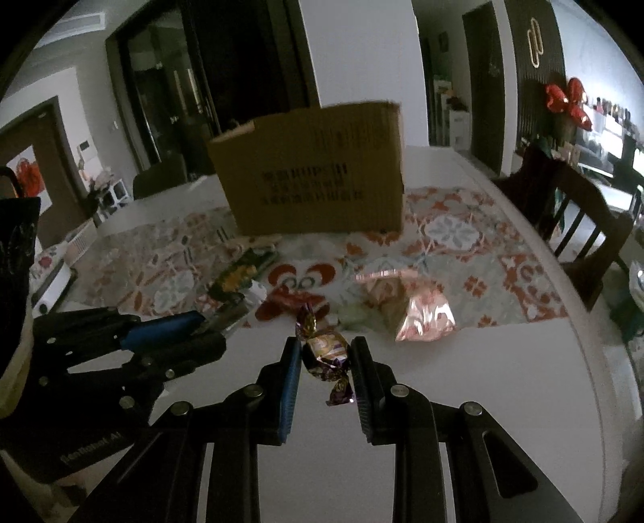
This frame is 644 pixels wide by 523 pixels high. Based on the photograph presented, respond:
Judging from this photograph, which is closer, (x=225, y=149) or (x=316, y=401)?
(x=316, y=401)

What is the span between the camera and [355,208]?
0.937 ft

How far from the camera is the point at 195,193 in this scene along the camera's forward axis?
61.1 cm

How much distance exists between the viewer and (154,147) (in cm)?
143.9

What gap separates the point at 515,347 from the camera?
158 millimetres

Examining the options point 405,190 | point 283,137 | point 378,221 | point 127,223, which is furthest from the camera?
point 127,223

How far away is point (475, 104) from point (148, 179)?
11.286 ft

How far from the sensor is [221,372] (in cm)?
19.1

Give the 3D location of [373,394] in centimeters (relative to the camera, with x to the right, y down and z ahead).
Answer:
(1.6, 4.0, 7.8)

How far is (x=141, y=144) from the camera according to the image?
4.545ft

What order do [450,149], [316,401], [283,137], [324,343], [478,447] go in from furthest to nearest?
1. [450,149]
2. [283,137]
3. [316,401]
4. [324,343]
5. [478,447]

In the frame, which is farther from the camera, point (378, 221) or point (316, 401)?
point (378, 221)

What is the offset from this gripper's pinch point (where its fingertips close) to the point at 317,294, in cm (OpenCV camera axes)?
(-0.9, -2.0, 11.0)

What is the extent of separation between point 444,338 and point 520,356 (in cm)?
7.3

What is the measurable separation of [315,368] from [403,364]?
94 millimetres

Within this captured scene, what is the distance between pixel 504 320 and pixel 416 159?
44.9cm

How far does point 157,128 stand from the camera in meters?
1.35

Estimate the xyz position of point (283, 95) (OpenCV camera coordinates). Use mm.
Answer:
(-264, -1139, 1241)

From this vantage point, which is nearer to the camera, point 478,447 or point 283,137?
point 478,447

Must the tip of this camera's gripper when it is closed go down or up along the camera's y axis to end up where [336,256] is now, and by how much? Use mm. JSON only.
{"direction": "up", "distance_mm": 60}

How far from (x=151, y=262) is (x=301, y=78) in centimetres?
135.4

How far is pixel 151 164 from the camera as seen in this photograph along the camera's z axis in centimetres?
153.5

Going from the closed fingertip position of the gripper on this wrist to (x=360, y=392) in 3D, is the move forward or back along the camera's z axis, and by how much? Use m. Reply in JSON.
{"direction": "back", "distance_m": 0.045}

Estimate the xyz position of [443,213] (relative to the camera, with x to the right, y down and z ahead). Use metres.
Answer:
(0.165, -0.089, 0.315)

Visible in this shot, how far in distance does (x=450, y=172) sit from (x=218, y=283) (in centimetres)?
46.4

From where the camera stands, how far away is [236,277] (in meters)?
0.27

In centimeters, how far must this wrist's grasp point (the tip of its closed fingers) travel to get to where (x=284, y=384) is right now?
4.9
